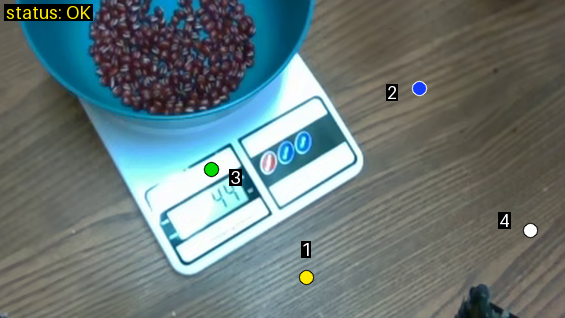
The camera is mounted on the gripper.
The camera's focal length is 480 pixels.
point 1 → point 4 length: 17.0 centimeters
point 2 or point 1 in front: Point 1
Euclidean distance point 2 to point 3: 17.8 centimeters
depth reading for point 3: 31.8 centimeters
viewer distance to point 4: 36.4 centimeters
